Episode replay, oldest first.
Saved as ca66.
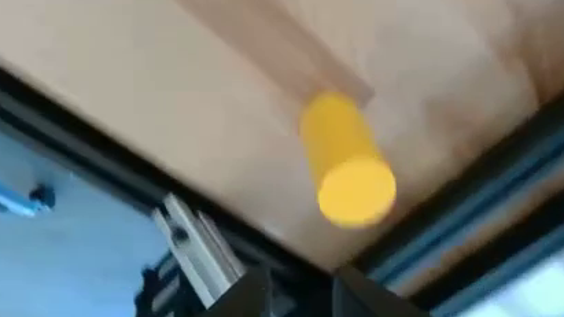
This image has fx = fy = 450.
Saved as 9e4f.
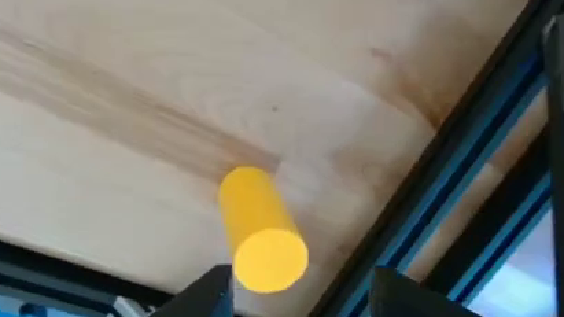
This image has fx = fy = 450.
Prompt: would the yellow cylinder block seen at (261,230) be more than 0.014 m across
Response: Yes

